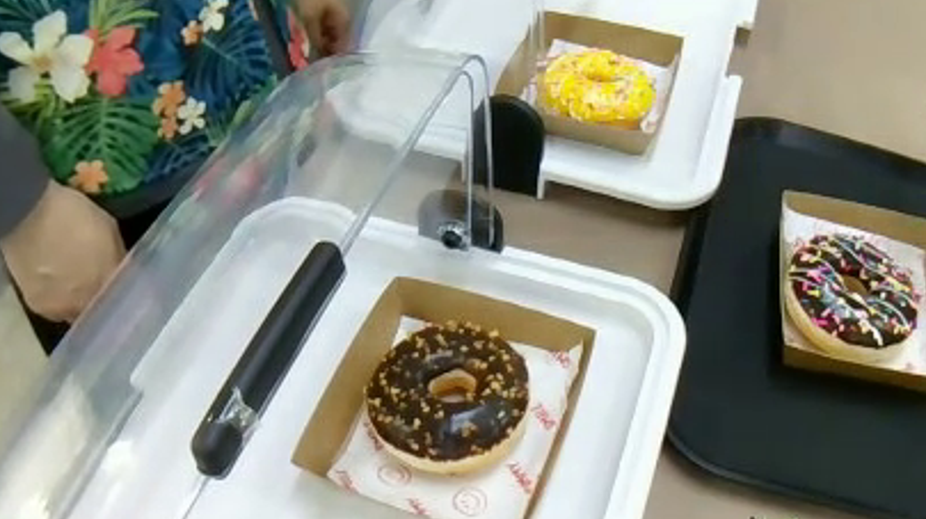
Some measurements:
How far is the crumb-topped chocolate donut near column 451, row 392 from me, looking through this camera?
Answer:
About 46.8cm from the camera.
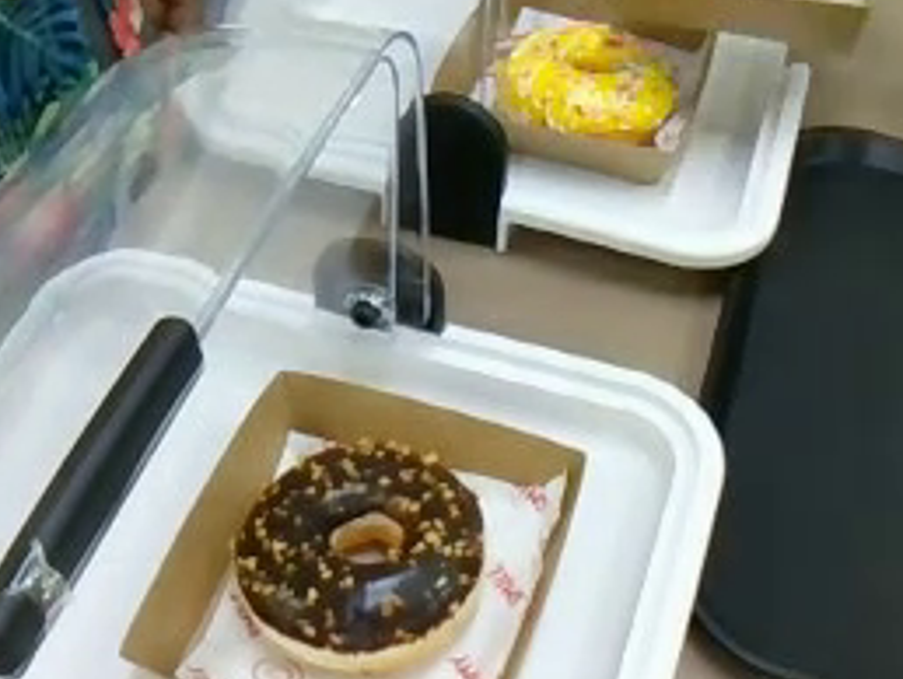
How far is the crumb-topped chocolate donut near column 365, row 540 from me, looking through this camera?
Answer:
About 47.1cm from the camera.
